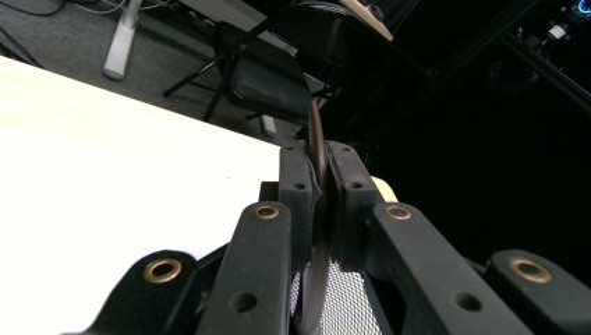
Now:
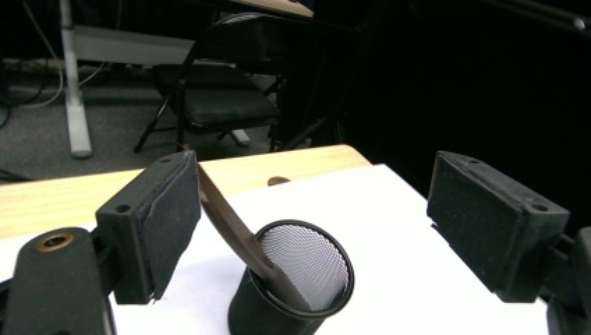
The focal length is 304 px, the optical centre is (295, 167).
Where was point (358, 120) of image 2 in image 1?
[388, 160]
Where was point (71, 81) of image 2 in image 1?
[133, 3]
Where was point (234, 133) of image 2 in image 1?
[264, 119]
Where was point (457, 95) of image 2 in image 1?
[500, 179]
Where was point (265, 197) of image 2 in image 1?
hidden
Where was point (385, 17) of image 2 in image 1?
[460, 73]
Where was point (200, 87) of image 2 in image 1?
[255, 60]
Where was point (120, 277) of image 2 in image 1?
on the gripper
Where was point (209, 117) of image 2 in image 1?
[252, 93]
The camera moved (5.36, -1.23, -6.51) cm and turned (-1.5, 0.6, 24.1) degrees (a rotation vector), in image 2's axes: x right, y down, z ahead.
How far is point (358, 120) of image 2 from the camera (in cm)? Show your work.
Match in image 1: (388, 160)
Lens distortion: small
Without the rotation = (388, 160) rotated by (1.5, -0.6, -24.1) degrees = (372, 116)
Disparity in x = 372 - 358 = 14 px
Pixels from centre = 372 - 295 = 77 px
Depth = (focal length × move right - pixels from centre × move ahead) / disparity = (304 × 5.36 - 77 × (-6.51)) / 14 = (1629.44 - (-501.27)) / 14 = 2130.71 / 14 = 152.2 cm
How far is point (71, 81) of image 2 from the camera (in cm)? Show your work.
Match in image 1: (133, 3)
Lens distortion: small
Without the rotation = (133, 3) rotated by (1.5, -0.6, -24.1) degrees = (71, 75)
Disparity in y = 75 - 81 = -6 px, too small to triangulate
Depth by eye ≈ 133.0 cm
